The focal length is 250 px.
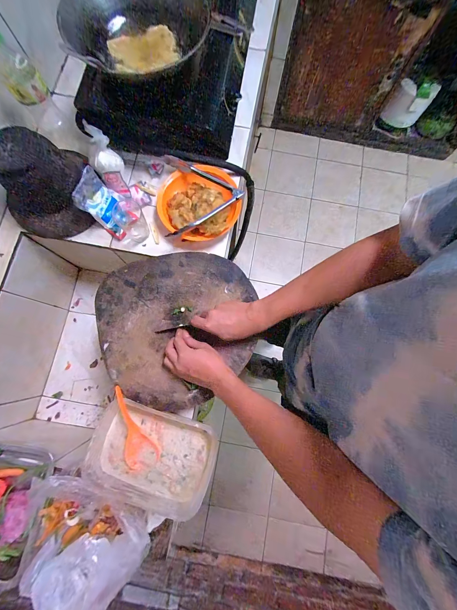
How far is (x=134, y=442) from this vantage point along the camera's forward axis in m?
0.520

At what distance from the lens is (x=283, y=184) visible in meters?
1.549

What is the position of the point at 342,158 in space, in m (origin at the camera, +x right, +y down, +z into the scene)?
(0.711, -0.912, 1.569)

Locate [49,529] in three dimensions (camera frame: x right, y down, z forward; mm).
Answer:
(-338, 425, 453)

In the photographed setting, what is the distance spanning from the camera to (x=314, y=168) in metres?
1.564

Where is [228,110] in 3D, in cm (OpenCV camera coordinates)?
(-0.1, -49.2, 63.4)

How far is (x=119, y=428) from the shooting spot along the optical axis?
0.534 metres

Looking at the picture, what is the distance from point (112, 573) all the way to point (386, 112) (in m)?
2.214

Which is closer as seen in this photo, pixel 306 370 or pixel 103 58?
pixel 306 370

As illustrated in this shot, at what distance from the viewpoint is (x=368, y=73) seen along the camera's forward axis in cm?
128.6

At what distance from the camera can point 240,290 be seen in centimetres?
56.6

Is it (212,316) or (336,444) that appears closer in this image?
(336,444)

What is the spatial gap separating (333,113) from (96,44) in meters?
1.475

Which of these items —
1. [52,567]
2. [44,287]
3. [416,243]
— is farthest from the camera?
[44,287]

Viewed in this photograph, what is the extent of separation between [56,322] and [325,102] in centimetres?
179.6

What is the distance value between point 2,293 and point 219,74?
764 millimetres

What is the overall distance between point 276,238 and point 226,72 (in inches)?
36.91

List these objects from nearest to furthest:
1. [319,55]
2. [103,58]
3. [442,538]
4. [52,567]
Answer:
[442,538]
[52,567]
[103,58]
[319,55]

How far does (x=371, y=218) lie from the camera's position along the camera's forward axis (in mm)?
1528

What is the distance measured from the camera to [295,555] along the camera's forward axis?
1.117 metres

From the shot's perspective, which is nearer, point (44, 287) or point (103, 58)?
point (103, 58)

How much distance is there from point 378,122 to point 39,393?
2.203m

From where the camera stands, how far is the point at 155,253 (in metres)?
0.638
